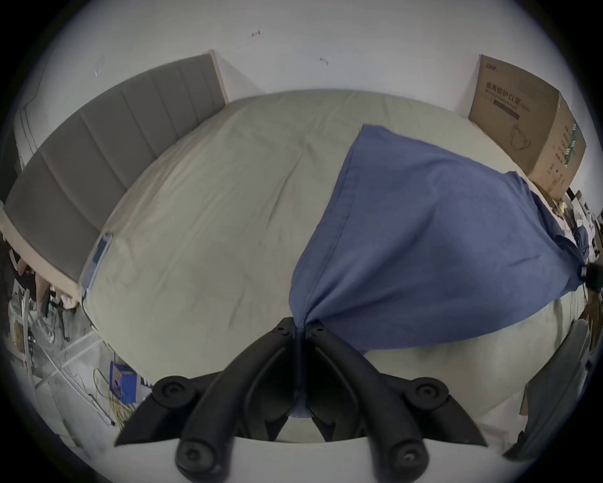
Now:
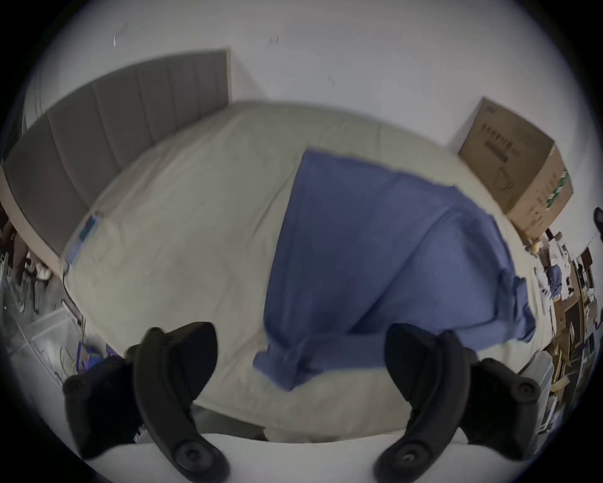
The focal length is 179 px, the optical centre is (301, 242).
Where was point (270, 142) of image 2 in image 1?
[273, 131]
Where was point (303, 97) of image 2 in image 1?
[299, 84]
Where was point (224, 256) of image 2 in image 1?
[236, 257]
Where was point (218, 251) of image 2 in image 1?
[230, 252]
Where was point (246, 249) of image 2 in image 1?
[259, 245]
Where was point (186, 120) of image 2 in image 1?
[185, 128]
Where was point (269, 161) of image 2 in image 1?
[274, 150]
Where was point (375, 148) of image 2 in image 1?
[384, 120]
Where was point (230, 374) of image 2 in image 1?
hidden
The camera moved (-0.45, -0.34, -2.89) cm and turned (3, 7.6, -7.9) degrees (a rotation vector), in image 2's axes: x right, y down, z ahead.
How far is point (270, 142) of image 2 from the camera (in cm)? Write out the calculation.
In image 1: (273, 131)
Lens distortion: too large to triangulate
Depth ≈ 42.2 cm
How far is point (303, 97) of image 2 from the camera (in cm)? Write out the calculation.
In image 1: (299, 84)
Lens distortion: too large to triangulate
Depth ≈ 80.3 cm
